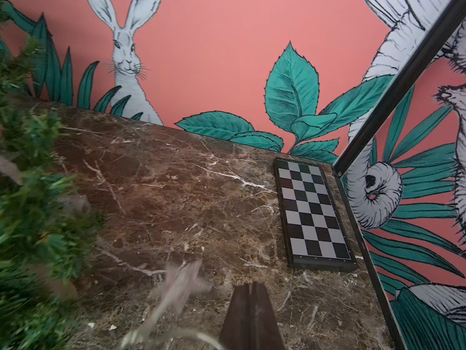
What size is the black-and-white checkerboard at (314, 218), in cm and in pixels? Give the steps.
Physical size ≈ 27.1 cm
Edges: (305, 163), (323, 269)
Apparent size = √((323 - 305)² + (269 - 163)²) = 108 px
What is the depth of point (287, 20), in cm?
46.4
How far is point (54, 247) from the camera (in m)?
0.147
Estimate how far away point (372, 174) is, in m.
0.588
